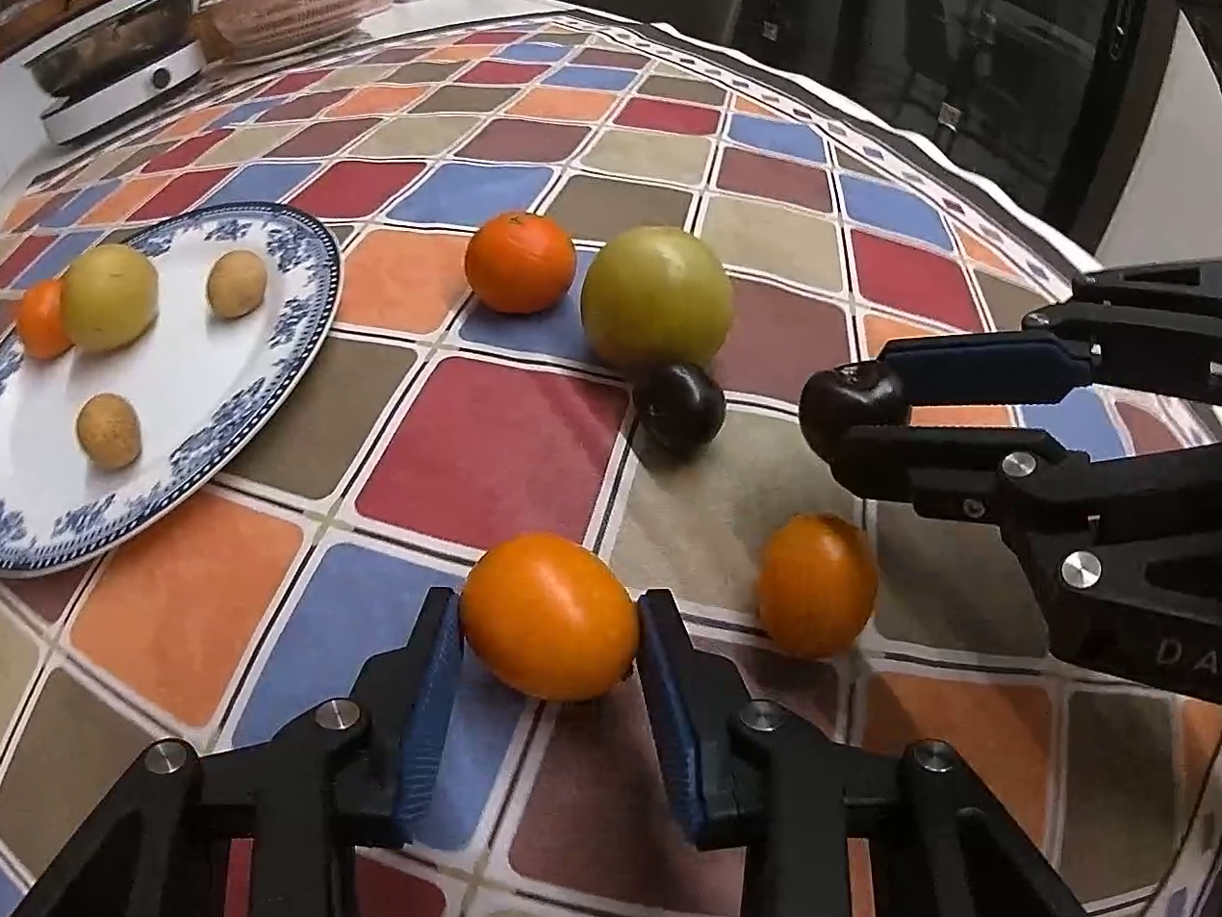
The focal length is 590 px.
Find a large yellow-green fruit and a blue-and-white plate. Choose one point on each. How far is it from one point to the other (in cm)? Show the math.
Large yellow-green fruit: at (653, 290), depth ≈ 16.5 cm
Blue-and-white plate: at (71, 498), depth ≈ 16.1 cm
Offset in the image plane ≈ 21.1 cm
Depth offset = 16.5 − 16.1 = 0.4 cm
Total distance = √(offset in the image plane² + depth offset²) = √(21.1² + 0.4²) = 21.1 cm
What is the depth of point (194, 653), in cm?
13.6
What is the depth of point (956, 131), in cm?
92.8
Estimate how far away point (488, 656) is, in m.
0.113
